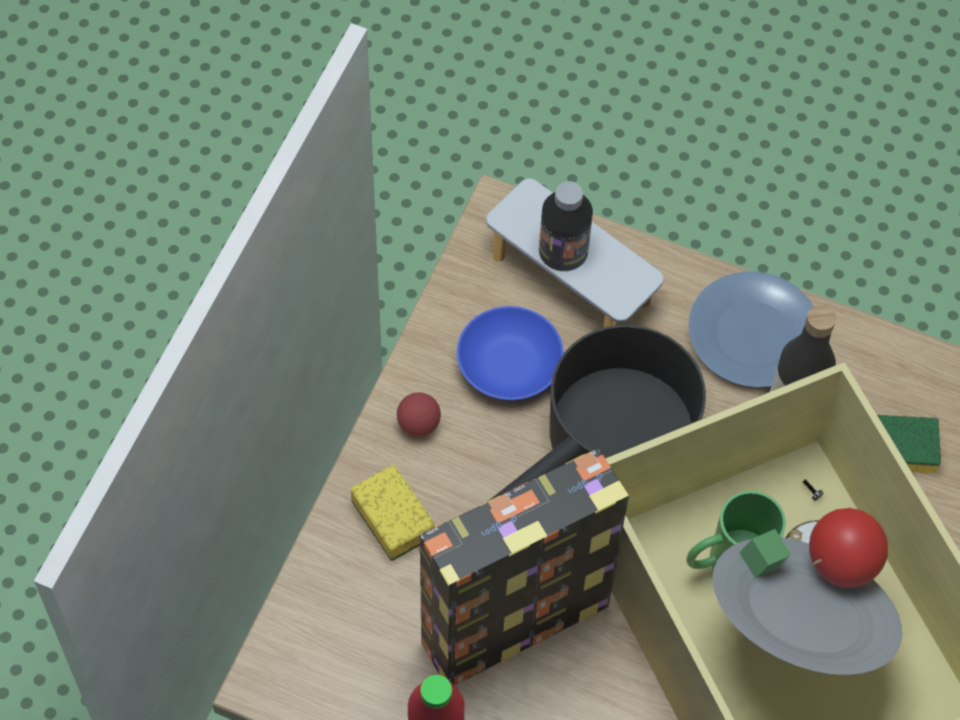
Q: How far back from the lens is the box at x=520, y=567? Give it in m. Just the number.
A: 2.09
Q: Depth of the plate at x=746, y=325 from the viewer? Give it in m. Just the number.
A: 2.50
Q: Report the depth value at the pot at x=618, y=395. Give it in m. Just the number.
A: 2.45
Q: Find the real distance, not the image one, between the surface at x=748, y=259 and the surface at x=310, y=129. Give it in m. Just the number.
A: 1.09
